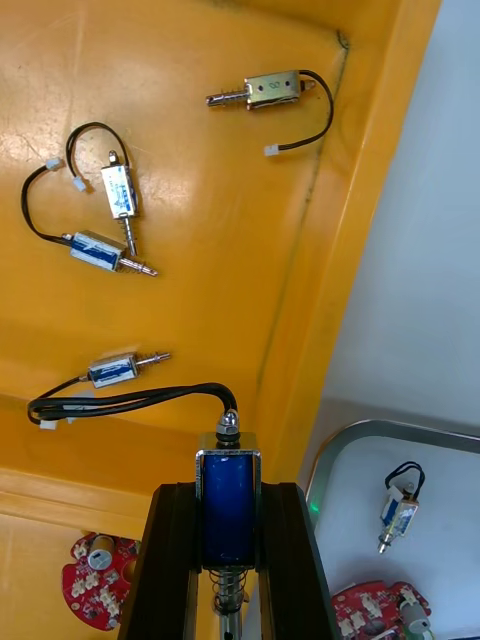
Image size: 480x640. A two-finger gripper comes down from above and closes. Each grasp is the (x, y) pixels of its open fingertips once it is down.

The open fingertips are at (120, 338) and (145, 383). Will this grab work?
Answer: Yes

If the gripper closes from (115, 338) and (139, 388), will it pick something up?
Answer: Yes

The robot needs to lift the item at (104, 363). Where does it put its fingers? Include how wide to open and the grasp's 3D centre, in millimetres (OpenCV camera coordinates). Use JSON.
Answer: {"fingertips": [[117, 338], [135, 390]], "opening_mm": 38, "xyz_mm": [-70, 37, 263]}

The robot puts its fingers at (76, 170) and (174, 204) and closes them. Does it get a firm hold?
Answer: Yes

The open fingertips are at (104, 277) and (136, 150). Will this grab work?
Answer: Yes

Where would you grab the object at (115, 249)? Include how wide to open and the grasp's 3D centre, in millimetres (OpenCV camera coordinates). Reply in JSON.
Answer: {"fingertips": [[93, 275], [139, 151]], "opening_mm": 82, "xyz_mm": [-71, -59, 243]}

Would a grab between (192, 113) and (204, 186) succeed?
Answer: No

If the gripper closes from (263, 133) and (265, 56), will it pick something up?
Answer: Yes

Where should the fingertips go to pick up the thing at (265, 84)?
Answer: [[249, 63], [255, 129]]

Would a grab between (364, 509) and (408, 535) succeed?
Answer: Yes

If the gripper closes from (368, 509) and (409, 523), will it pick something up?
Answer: Yes

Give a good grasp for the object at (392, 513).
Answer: [[364, 492], [425, 516]]

